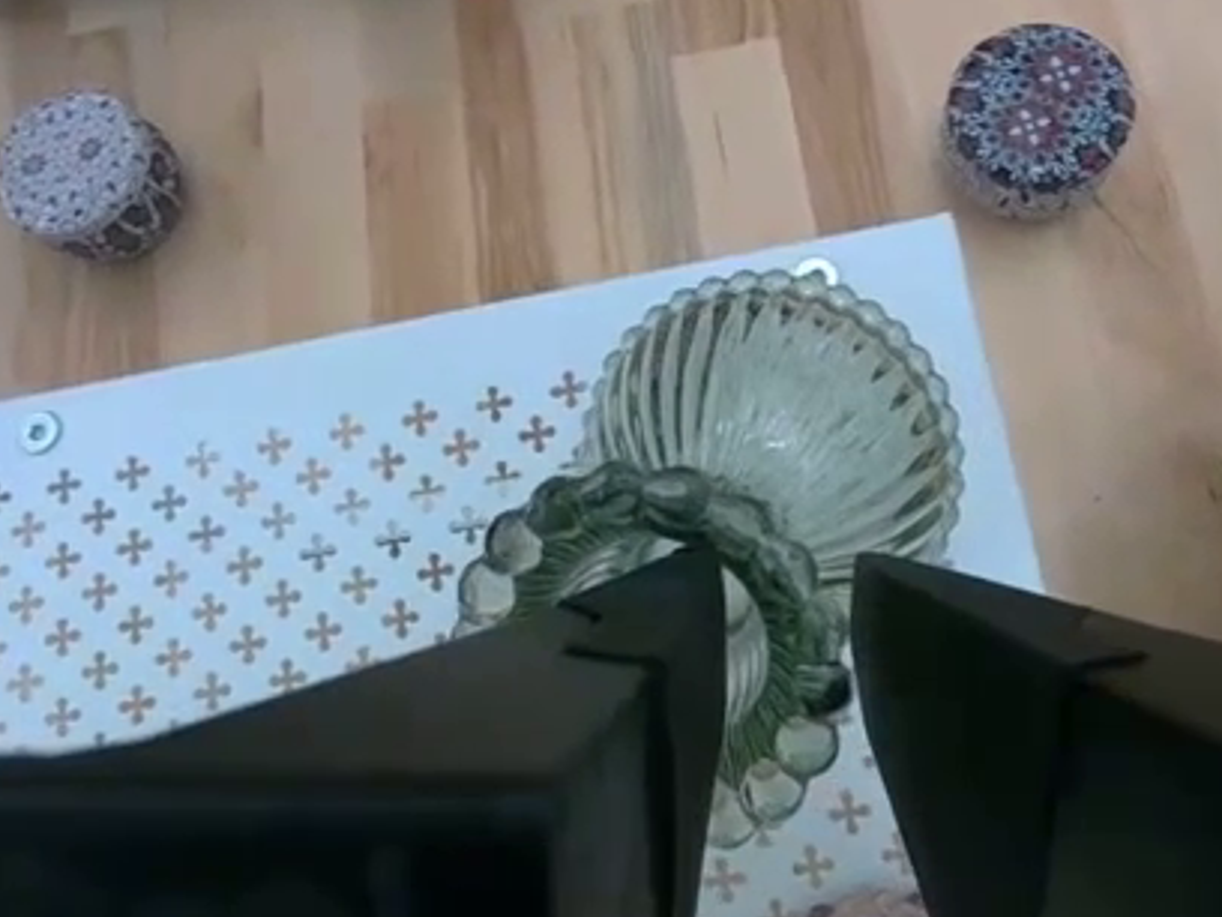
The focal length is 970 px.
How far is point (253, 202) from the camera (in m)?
0.40
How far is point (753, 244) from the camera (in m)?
0.37
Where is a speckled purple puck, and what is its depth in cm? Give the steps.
Location: (1040, 106)
Edge pixels: (979, 200), (1089, 35)
Size in pixels = √((1089 − 979)² + (200 − 35)²) = 198 px
Physical size ≈ 6.7 cm
Depth = focal length × physical size / size in pixels = 970 × 6.7 / 198 = 32.8 cm
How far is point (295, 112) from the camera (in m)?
0.41
